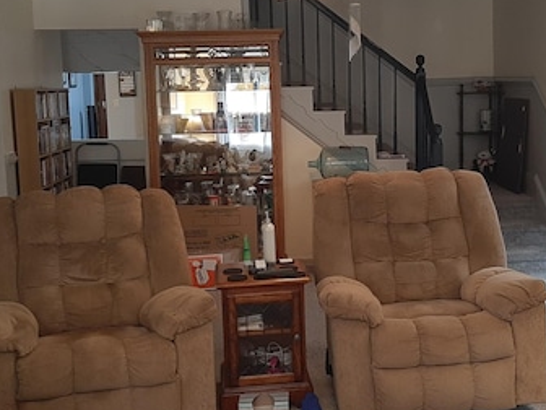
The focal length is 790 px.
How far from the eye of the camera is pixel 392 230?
4.00 meters

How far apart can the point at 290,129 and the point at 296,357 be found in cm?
296

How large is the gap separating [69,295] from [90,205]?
1.40 feet

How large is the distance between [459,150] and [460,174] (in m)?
3.73

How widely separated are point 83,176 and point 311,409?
4963mm

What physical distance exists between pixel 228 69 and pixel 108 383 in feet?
11.2

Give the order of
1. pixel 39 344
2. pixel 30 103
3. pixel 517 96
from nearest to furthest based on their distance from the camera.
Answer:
pixel 39 344, pixel 30 103, pixel 517 96

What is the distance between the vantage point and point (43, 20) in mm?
6310

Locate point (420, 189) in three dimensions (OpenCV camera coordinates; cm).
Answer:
(76, -8, 402)

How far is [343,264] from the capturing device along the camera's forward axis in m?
3.92

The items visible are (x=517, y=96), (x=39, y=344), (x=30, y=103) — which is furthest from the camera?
(x=517, y=96)

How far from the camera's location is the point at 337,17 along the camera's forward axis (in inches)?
288

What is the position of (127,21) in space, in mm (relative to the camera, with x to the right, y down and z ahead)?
(-1154, -1458, 6328)

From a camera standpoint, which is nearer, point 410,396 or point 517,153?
point 410,396

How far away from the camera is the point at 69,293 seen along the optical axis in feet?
12.3

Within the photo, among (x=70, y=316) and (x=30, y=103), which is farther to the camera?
(x=30, y=103)

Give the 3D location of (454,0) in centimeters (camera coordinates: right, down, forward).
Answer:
(176, -198, 750)

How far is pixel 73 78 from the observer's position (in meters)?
8.49

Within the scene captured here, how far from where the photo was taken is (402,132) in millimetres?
7656

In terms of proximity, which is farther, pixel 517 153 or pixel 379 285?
pixel 517 153

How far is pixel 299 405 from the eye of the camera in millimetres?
3775

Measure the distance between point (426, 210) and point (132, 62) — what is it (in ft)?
15.9

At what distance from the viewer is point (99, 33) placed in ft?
25.2
